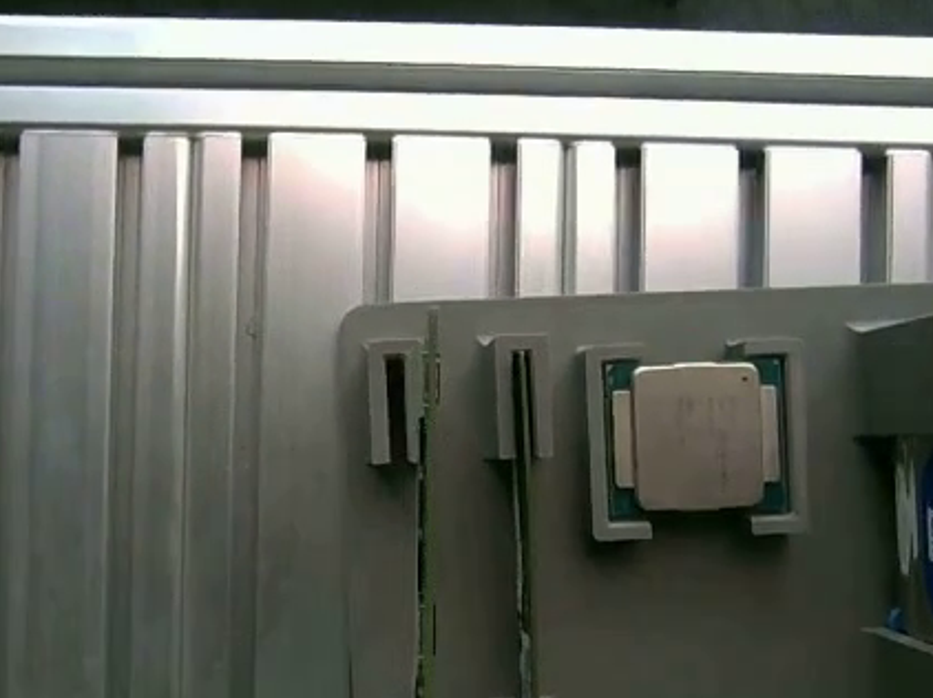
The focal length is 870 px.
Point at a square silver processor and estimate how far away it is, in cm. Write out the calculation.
Location: (699, 453)
Edges: (696, 363), (701, 508)
Apparent size = √((701 − 696)² + (508 − 363)²) = 145 px
Real size ≈ 4.3 cm
Distance = focal length × real size / apparent size = 870 × 4.3 / 145 = 25.8 cm
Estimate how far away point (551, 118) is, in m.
0.279
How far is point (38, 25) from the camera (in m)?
0.277
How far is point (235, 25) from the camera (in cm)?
27.9
